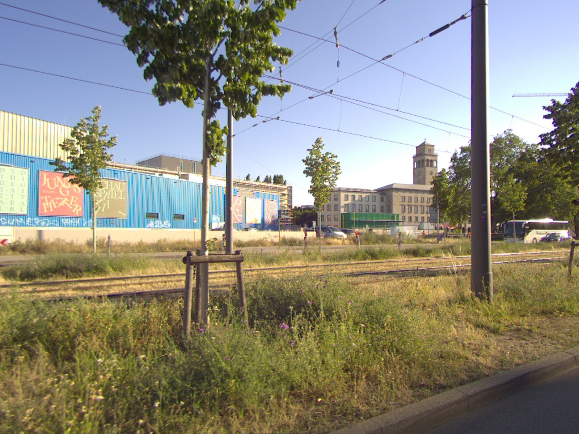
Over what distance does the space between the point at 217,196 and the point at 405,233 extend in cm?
2835

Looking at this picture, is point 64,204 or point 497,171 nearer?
point 64,204

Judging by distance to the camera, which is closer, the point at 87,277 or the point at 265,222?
the point at 87,277

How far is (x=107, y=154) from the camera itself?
44.9 feet

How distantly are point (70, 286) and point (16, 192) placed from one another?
3096 centimetres

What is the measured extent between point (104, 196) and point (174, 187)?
10487 mm

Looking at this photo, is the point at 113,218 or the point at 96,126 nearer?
the point at 96,126

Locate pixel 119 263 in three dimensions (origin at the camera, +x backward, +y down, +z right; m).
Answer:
(-12.00, 1.53, -5.86)

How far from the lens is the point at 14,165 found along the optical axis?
32.4 meters

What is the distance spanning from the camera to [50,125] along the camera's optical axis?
52.8 m

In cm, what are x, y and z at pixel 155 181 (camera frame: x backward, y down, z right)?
(-4602, -454, -1762)

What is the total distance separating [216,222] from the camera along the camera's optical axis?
55714 millimetres

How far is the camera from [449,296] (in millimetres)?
7608

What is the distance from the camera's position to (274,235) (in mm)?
35944

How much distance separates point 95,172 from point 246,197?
158ft

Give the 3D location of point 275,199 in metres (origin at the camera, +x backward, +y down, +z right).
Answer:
(-69.36, -3.35, -2.85)

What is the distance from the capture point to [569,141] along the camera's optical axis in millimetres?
10816

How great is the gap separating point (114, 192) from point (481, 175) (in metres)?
41.8

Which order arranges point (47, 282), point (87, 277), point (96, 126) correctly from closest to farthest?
point (47, 282)
point (87, 277)
point (96, 126)

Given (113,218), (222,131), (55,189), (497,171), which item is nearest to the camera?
(222,131)

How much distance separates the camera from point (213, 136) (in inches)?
158

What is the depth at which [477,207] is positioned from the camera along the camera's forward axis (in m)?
7.10

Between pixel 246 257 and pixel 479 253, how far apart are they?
1047cm
